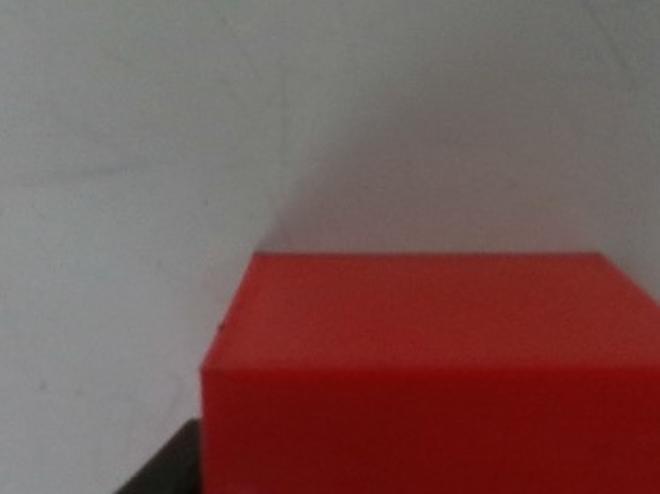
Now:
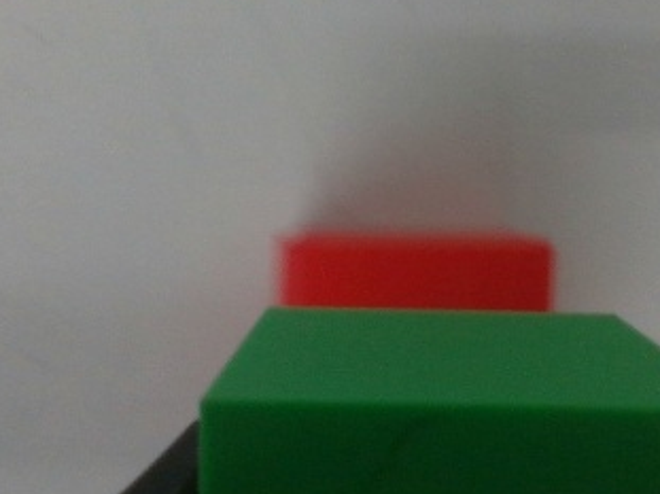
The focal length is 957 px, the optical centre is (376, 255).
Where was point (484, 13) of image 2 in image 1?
out of view
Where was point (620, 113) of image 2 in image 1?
out of view
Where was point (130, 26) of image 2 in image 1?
out of view
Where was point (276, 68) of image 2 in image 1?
out of view
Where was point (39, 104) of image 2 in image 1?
out of view
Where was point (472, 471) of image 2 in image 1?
moved
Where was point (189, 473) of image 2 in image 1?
on the gripper
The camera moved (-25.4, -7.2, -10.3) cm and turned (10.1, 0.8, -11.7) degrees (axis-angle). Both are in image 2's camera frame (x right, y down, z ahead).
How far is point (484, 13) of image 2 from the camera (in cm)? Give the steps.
Match in image 1: out of view, so can't triangulate
Depth: about 22.0 cm
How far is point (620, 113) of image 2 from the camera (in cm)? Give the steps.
Match in image 1: out of view, so can't triangulate
Depth: about 22.2 cm
